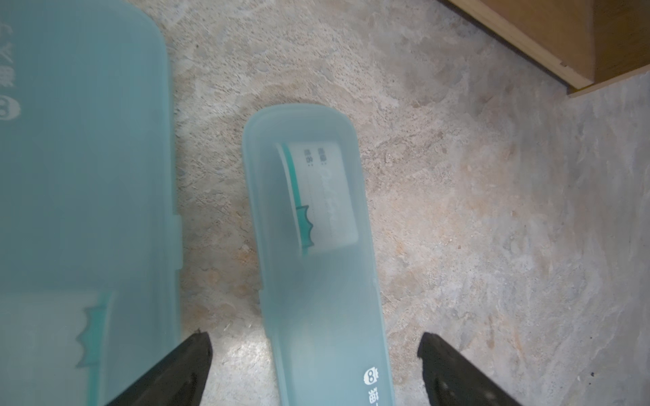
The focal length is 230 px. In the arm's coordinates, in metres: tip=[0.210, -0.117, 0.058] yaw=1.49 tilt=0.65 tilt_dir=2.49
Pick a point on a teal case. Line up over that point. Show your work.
Teal case: at (319, 295)
Going straight down, the gripper lands at: (294, 312)
Error right in the image: about 0.016 m
Error up in the image: about 0.006 m
Image right, in the arm's axes = (cos(yaw), sin(yaw)) = (cos(1.49), sin(1.49)) = (0.081, 0.997)
Image up, in the arm's axes = (-sin(yaw), cos(yaw)) = (-0.997, 0.081)
Move = error right * image right + error up * image up = 0.016 * (0.081, 0.997) + 0.006 * (-0.997, 0.081) = (-0.005, 0.016) m
New position = tip + move = (0.210, -0.117) + (-0.005, 0.016) = (0.205, -0.101) m
Distance to move = sqrt((-0.005)^2 + 0.016^2) = 0.017 m
Lined up before moving (within 0.02 m)? 0.017 < 0.02, so yes
